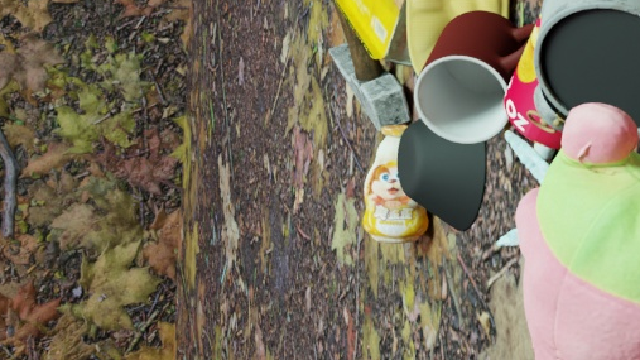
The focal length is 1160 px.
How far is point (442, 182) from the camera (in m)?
1.005
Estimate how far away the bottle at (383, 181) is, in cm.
110.6
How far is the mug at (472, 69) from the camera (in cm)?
86.8
